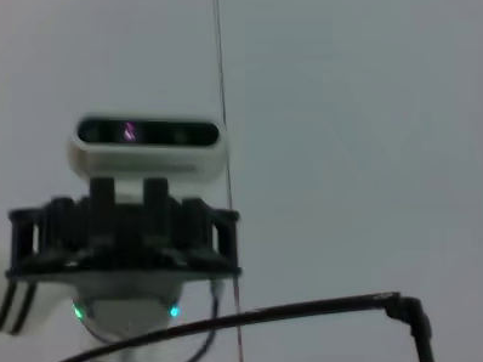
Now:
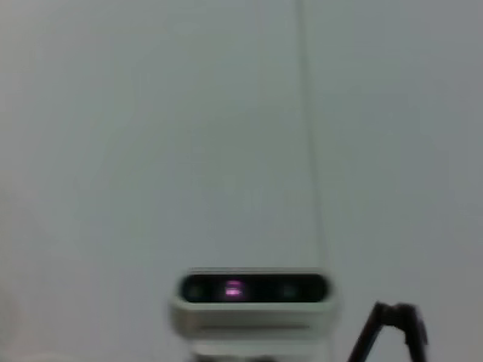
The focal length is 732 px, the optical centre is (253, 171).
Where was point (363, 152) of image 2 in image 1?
[268, 50]
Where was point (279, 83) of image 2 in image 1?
out of view
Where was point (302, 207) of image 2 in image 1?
[207, 102]
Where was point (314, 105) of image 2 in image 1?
out of view
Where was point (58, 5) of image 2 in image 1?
out of view
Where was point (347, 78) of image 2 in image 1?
out of view
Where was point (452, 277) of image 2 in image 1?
[345, 172]
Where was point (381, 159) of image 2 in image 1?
[285, 58]
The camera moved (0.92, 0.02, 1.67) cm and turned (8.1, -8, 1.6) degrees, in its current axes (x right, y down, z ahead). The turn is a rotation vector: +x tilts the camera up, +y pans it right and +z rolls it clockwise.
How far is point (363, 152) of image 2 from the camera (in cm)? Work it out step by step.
Same point in image 1: (268, 50)
Lens distortion: small
With the camera's turn undone = (268, 50) rotated by (-8.1, 8, -1.6) degrees = (369, 152)
Shift in x = 369 - 363 = 6 px, too small to triangulate
Depth by eye: about 82.8 cm
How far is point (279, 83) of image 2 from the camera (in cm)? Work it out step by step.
Same point in image 1: out of view, so can't triangulate
Depth by eye: about 84.0 cm
